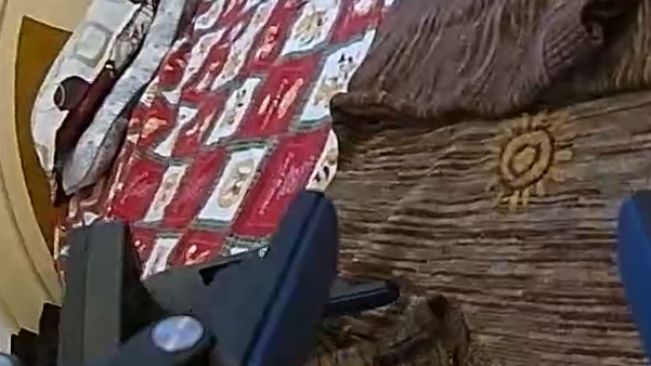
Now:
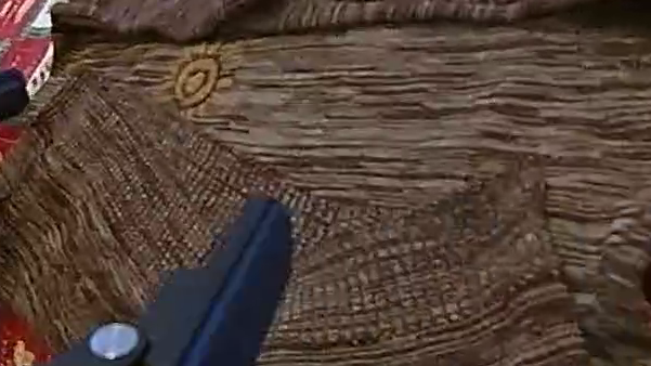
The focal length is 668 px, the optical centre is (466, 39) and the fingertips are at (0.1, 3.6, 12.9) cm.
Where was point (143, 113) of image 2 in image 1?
[467, 200]
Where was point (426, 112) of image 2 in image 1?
out of view
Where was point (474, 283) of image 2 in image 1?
out of view
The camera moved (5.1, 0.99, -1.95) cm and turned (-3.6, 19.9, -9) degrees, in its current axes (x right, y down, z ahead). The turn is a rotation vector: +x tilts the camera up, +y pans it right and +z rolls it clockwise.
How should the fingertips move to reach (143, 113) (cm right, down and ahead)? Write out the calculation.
Match in image 1: (467, 200)
Lens distortion: too large to triangulate
Depth by eye ≈ 32.0 cm
Right of the camera ≈ -17.0 cm
Down from the camera ≈ 3.9 cm
From the fingertips = (right, down, depth) − fingertips = (-17.0, 3.9, 32.0) − (0.1, 3.6, 12.9) = (-17.1, 0.3, 19.1) cm
Would closing now pinch that exact spot? no
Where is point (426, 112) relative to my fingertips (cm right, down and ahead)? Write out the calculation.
Match in image 1: out of view, so can't triangulate
Depth by eye ≈ 24.5 cm
Right of the camera = (x − centre x) × depth ÷ focal length = (426 − 466) × 24.5 ÷ 668 = -1.5 cm
Down from the camera = (y − centre y) × depth ÷ focal length = (112 − 39) × 24.5 ÷ 668 = 2.7 cm
From the fingertips = (right, down, depth) − fingertips = (-1.5, 2.7, 24.5) − (0.1, 3.6, 12.9) = (-1.6, -0.9, 11.6) cm
Would closing now pinch that exact spot? no
